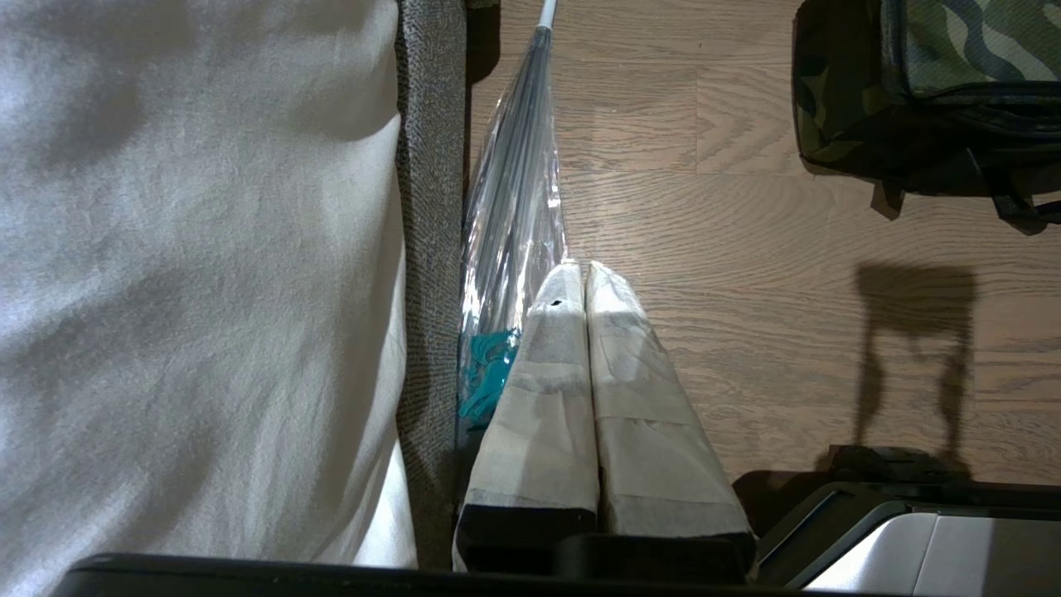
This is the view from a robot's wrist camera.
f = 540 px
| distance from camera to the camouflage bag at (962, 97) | 44.0 centimeters |
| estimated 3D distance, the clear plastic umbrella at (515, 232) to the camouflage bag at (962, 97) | 41.2 centimeters |
